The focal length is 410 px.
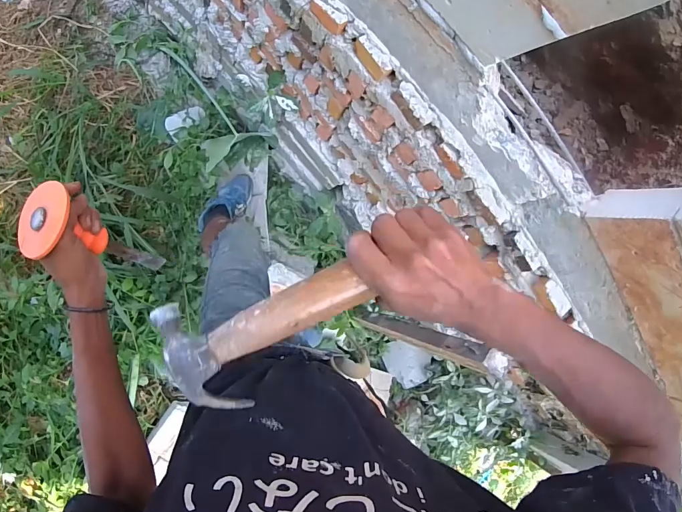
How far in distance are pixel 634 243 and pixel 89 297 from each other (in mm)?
674

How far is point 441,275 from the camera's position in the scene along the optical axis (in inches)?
11.53

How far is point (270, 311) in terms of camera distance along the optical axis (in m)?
0.29

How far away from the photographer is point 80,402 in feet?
1.06

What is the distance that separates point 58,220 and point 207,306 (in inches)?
13.29

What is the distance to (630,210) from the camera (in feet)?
1.53

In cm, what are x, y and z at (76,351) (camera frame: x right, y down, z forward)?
(-26.2, 8.8, 33.4)

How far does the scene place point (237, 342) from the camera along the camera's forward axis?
28.7 centimetres

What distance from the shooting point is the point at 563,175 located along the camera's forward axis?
22.28 inches

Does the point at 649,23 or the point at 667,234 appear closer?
the point at 667,234

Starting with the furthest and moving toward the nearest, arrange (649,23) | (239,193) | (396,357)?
1. (396,357)
2. (239,193)
3. (649,23)

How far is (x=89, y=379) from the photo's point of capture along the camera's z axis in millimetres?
330

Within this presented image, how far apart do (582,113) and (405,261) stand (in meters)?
0.95

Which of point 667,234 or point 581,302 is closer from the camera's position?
point 667,234

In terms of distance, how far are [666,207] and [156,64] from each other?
153.1 centimetres

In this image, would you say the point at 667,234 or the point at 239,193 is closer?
the point at 667,234

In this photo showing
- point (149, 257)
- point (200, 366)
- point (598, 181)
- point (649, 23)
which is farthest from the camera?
point (598, 181)

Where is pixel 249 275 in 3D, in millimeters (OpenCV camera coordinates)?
(-155, 32, 687)

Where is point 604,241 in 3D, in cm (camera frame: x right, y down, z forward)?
(40.1, -2.8, 53.7)

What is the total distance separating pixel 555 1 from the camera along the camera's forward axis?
0.34 m

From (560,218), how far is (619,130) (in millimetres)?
548

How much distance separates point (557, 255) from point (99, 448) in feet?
2.35

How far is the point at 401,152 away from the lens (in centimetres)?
78.0
